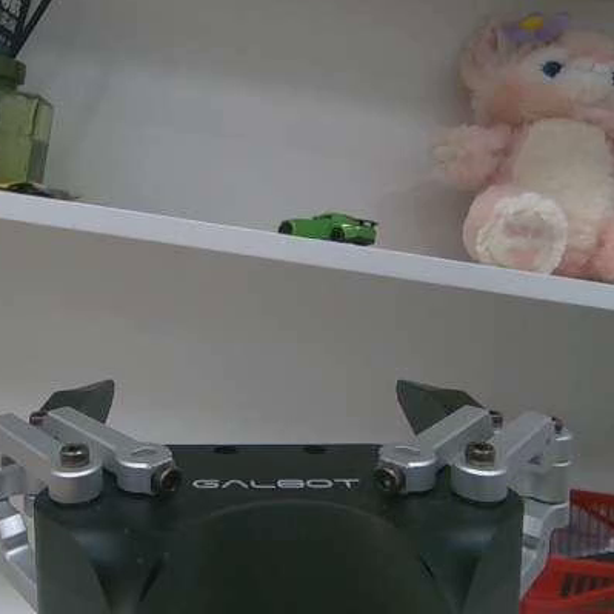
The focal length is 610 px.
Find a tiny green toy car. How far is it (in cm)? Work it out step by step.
Location: (340, 228)
Opposite edges: (288, 220), (376, 233)
Apparent size = sqrt((376 - 288)^2 + (233 - 220)^2) = 89 px
Physical size: about 7.2 cm
Distance from the camera = focal length * physical size / apparent size = 610 * 7.2 / 89 = 49.3 cm
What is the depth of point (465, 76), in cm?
62.8
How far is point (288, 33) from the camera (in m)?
0.649
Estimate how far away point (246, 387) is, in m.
0.661
